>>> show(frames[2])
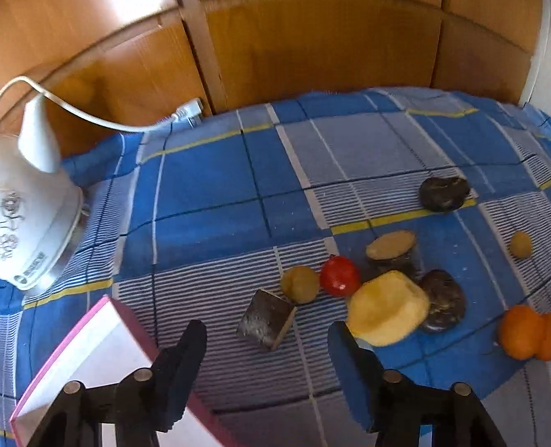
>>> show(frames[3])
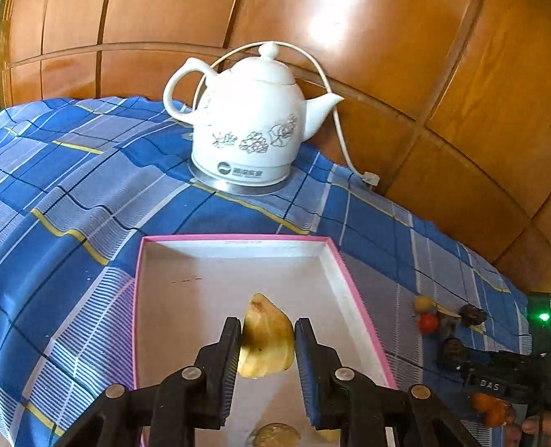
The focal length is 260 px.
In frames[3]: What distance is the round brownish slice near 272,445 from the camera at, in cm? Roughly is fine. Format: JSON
{"answer_cm": 11}

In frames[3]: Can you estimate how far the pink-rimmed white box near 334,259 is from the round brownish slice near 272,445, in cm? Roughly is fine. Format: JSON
{"answer_cm": 18}

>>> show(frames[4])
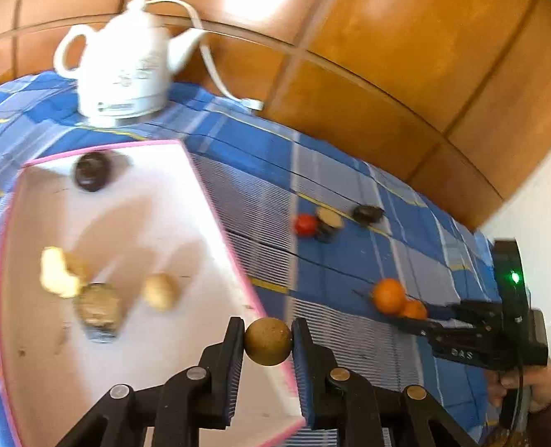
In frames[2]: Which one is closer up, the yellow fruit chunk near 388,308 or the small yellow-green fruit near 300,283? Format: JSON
{"answer": "yellow fruit chunk"}

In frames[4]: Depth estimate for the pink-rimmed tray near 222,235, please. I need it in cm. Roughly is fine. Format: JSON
{"answer_cm": 20}

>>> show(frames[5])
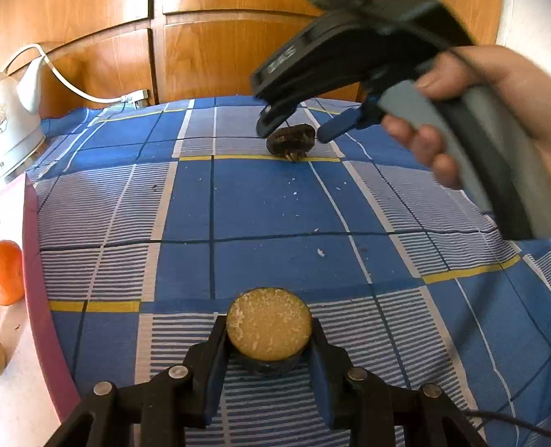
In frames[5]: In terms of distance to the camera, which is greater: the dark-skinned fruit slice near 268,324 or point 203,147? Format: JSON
{"answer": "point 203,147"}

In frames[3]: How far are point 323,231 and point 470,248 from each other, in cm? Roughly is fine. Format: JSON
{"answer_cm": 44}

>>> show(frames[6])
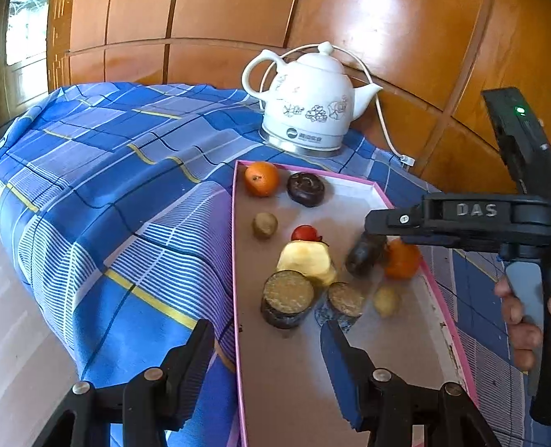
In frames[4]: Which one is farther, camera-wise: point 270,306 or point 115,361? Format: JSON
{"answer": "point 270,306"}

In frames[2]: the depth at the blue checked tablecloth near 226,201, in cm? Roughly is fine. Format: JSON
{"answer_cm": 22}

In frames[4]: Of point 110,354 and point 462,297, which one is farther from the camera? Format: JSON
{"answer": "point 462,297"}

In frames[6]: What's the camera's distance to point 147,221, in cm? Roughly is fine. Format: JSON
{"answer_cm": 23}

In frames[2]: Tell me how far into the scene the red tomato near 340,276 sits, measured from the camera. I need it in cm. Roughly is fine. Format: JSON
{"answer_cm": 15}

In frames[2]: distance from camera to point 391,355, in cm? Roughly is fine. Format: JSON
{"answer_cm": 13}

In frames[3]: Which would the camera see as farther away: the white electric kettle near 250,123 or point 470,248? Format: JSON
{"answer": "point 470,248"}

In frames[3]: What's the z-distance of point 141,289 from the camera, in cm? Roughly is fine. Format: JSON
{"answer_cm": 17}

